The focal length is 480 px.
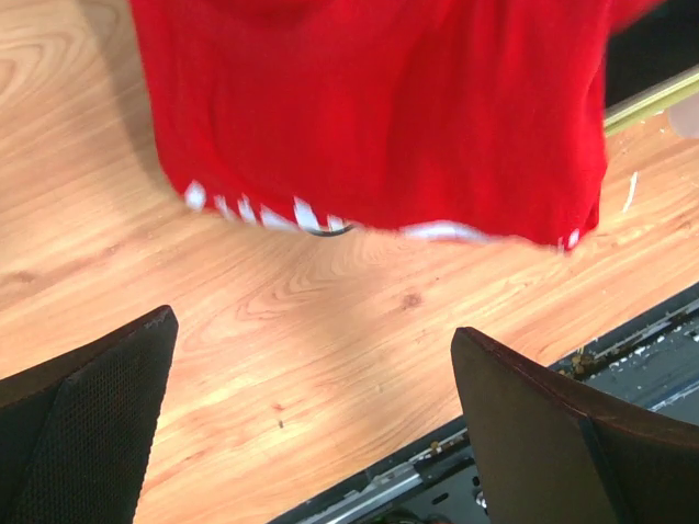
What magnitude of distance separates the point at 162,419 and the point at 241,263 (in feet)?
0.422

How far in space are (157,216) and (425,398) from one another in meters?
0.253

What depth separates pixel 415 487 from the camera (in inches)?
16.06

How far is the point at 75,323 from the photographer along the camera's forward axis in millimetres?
305

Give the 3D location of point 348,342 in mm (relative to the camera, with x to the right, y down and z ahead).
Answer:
(-1, 62, 364)

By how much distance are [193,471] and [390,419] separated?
0.159m

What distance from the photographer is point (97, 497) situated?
0.334 feet

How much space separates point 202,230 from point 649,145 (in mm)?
365

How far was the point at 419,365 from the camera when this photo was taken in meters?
0.386

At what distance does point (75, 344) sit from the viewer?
30.7 centimetres

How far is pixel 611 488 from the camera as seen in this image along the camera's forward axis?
0.243 feet

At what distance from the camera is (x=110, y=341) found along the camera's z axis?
115 millimetres

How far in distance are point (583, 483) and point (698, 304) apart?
1.557 ft

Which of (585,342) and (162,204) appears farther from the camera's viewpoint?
(585,342)

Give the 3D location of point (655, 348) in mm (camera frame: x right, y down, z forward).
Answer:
(281, 79, 453)

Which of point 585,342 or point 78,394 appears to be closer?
point 78,394

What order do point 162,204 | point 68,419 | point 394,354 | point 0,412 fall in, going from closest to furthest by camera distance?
1. point 0,412
2. point 68,419
3. point 162,204
4. point 394,354

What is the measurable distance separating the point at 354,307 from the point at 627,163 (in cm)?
25.5

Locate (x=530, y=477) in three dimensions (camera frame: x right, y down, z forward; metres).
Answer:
(0.037, 0.044, 0.099)

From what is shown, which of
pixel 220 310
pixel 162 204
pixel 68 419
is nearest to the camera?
pixel 68 419

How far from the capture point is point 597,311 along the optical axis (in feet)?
1.395

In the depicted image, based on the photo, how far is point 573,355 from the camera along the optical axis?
1.416ft
